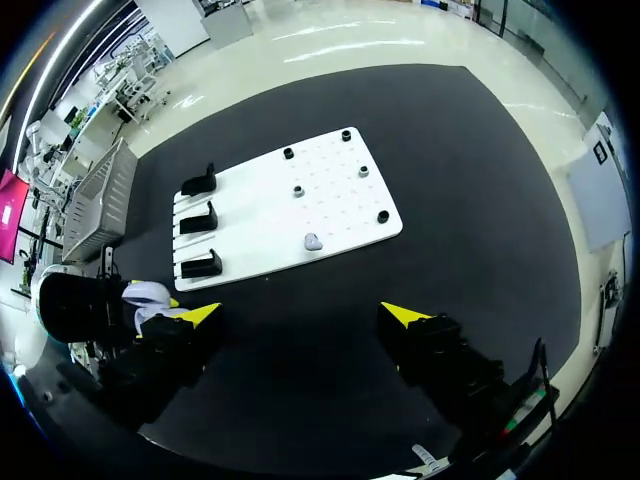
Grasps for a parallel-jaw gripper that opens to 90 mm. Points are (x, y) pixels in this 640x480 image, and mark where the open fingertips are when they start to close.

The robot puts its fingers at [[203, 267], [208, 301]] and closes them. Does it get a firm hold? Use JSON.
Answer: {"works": false, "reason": "finger_hits_object"}

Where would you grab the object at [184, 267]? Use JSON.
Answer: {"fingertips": [[205, 252], [209, 285]]}

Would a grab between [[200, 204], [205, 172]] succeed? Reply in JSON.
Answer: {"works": true}

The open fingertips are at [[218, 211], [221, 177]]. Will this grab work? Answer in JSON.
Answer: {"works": false, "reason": "finger_hits_object"}

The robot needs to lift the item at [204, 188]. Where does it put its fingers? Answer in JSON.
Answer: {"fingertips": [[204, 171], [205, 204]]}

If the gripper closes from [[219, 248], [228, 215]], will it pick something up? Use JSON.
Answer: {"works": false, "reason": "slips"}

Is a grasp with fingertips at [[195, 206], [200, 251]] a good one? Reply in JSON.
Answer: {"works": true}

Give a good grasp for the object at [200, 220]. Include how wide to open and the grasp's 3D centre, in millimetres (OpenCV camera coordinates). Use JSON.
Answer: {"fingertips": [[204, 211], [205, 239]], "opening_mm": 42, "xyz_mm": [-135, -11, 254]}

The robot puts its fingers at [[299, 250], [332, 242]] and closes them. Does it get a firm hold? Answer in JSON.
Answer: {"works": true}

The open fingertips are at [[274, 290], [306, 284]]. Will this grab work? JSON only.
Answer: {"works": false, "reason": "misses"}

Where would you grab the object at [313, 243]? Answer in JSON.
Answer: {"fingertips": [[301, 257], [330, 238]]}

